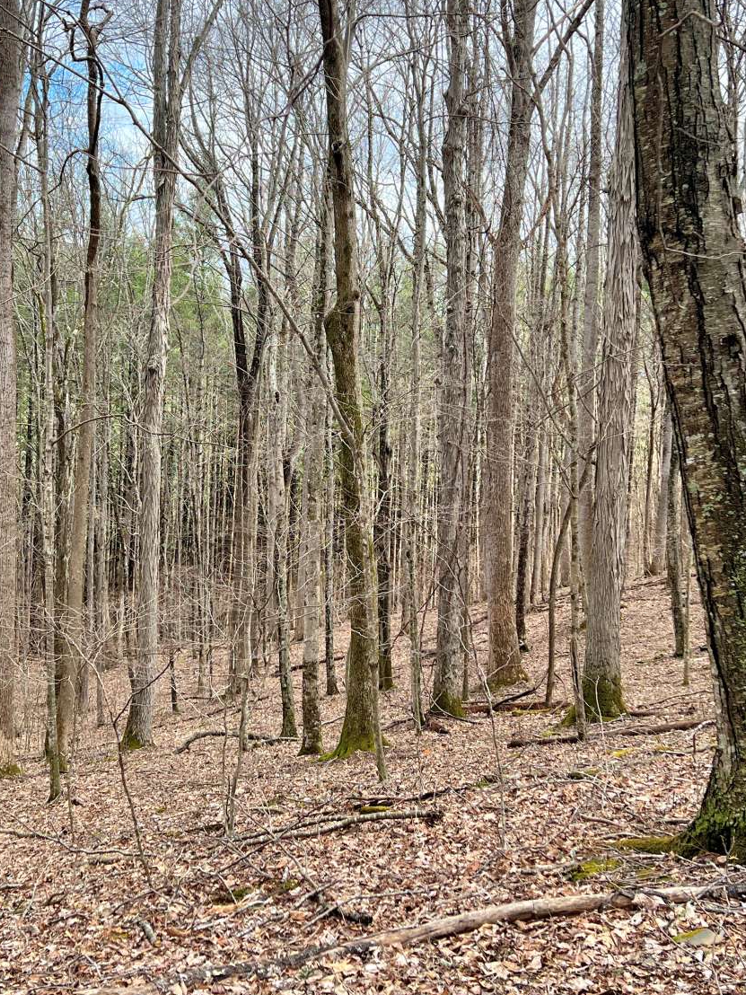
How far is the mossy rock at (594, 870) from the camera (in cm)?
425.0
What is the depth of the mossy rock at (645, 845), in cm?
442.6
